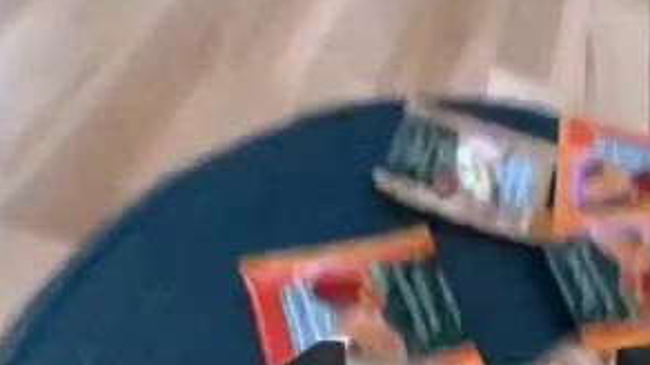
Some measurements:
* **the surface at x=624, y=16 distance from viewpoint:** 42.7 centimeters.
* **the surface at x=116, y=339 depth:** 25.7 centimeters.
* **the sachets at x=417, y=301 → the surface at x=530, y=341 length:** 4.7 centimeters.
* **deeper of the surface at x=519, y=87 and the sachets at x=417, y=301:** The surface at x=519, y=87.
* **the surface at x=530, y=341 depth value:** 26.7 centimeters.
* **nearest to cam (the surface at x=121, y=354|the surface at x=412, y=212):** The surface at x=121, y=354.
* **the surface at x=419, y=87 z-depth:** 36.4 centimeters.
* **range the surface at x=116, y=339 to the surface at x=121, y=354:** 0.6 centimeters.
